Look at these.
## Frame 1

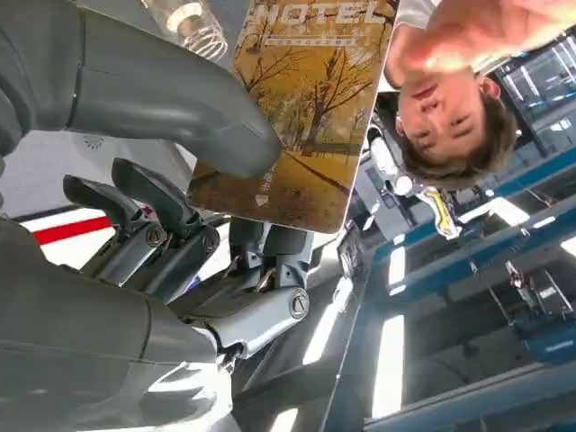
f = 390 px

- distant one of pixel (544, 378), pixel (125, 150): pixel (544, 378)
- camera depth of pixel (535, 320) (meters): 1.97
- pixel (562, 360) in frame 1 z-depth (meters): 1.93
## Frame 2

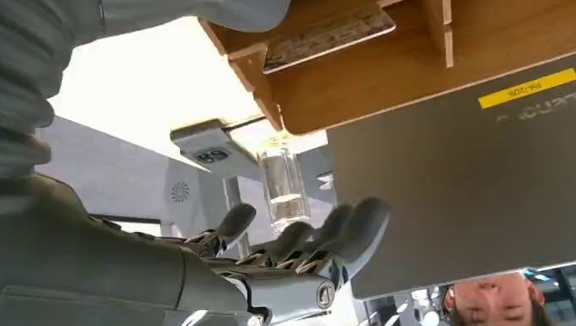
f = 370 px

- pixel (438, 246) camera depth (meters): 0.28
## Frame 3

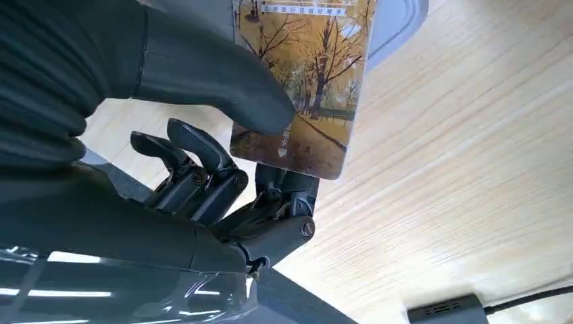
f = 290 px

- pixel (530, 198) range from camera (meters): 0.22
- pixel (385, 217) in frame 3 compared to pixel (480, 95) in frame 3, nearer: pixel (480, 95) in frame 3
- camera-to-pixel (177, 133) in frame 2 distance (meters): 0.49
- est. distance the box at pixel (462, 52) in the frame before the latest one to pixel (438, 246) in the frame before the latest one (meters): 0.15
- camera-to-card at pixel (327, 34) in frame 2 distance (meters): 0.16
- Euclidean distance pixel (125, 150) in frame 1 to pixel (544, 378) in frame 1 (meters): 2.29
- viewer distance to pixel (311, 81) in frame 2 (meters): 0.22
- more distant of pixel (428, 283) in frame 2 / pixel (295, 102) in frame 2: pixel (428, 283) in frame 2
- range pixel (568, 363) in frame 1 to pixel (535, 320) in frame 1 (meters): 0.28
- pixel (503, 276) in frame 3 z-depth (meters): 0.27
